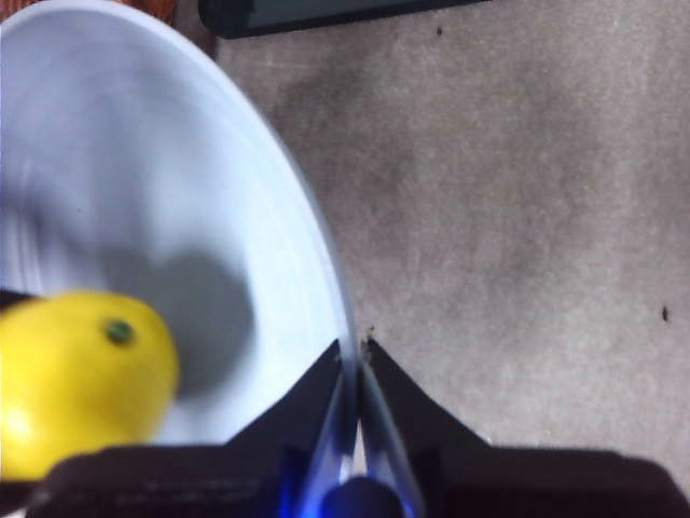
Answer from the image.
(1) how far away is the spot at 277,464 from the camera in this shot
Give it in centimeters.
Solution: 6 centimeters.
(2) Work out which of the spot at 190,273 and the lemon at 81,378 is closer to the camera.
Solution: The lemon at 81,378.
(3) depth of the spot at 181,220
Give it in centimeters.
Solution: 17 centimeters.
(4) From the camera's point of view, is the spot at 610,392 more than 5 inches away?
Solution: Yes.
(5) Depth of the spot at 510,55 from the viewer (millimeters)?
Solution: 232 millimeters.
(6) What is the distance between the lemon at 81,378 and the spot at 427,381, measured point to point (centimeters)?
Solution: 16 centimeters.
